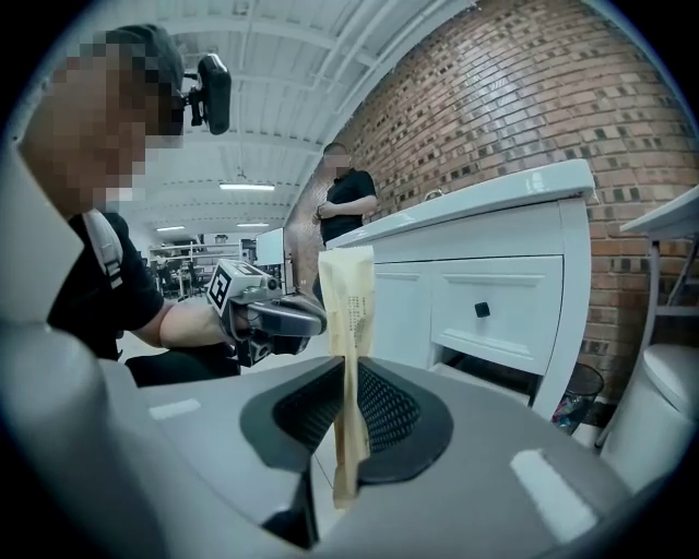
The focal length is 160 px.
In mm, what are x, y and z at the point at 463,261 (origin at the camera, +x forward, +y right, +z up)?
(328, 252, 34)

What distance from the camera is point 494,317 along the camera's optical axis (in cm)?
26.9

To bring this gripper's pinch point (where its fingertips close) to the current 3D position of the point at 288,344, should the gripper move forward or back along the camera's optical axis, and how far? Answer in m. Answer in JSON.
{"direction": "forward", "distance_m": 0.133}

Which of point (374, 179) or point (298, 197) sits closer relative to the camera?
point (374, 179)

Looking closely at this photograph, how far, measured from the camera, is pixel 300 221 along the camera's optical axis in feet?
12.276

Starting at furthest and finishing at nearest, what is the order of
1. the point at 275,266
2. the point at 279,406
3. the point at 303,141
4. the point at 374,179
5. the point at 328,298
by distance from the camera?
1. the point at 275,266
2. the point at 303,141
3. the point at 374,179
4. the point at 328,298
5. the point at 279,406

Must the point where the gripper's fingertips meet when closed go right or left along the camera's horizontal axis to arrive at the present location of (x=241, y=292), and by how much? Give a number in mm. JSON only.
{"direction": "left", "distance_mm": 154}

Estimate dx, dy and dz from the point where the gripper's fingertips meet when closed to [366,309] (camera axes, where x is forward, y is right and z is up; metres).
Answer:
(0.011, 0.018, 0.029)

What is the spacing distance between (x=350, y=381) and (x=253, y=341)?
0.604 feet

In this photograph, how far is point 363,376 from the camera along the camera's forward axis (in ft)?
0.309

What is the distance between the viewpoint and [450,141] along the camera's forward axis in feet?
2.045

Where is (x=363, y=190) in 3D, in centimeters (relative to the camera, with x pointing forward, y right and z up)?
(100.1, 7.6, 56.2)

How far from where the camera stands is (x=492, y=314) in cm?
27.4

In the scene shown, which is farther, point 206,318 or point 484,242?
point 484,242

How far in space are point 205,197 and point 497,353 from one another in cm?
583.6

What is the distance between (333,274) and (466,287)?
1.108 feet

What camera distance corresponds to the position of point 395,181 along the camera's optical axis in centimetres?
104.7

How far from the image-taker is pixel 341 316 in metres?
0.115

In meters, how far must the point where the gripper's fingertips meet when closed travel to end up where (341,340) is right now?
0.010

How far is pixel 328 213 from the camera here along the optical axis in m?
1.018

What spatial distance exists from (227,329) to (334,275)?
0.191 metres

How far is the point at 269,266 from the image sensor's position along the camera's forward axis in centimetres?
390.6

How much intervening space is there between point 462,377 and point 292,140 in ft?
11.759

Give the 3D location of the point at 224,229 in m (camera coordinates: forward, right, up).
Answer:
(4.498, -4.149, 1.531)

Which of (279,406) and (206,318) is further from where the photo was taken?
(206,318)

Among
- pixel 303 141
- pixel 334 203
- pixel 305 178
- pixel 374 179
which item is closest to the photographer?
pixel 334 203

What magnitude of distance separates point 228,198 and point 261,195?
986 mm
